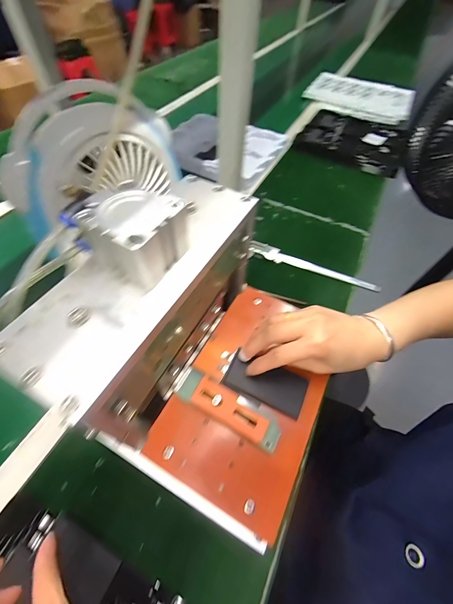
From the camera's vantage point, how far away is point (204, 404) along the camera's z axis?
26.1 centimetres

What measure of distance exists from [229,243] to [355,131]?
0.89 metres

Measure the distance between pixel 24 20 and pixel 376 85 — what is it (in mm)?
1240

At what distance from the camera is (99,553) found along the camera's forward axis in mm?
275

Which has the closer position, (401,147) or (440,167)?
(440,167)

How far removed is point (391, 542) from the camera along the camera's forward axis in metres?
0.20

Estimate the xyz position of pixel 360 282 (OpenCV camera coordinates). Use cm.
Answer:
(26.2, -3.8, 51.6)

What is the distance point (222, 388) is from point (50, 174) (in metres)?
0.33

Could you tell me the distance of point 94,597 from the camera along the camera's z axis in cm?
25.7

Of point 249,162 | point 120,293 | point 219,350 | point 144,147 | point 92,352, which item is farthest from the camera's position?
point 249,162

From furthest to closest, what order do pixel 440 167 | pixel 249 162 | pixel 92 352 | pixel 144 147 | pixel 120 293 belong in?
1. pixel 249 162
2. pixel 440 167
3. pixel 144 147
4. pixel 120 293
5. pixel 92 352

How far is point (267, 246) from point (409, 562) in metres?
0.47

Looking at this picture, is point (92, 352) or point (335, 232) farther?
point (335, 232)

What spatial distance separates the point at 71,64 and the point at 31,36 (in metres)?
1.97

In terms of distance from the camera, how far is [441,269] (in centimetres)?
61.9

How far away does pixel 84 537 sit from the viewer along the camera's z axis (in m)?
0.28

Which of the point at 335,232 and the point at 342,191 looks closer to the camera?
the point at 335,232

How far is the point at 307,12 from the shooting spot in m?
1.86

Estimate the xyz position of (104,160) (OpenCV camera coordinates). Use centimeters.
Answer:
(-16.2, -18.8, 35.3)

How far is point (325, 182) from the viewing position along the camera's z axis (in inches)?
29.68

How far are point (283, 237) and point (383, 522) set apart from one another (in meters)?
0.55

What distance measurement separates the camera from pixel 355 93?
1.10 meters

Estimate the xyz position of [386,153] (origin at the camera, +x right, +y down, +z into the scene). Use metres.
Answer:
(0.476, -0.442, 0.790)
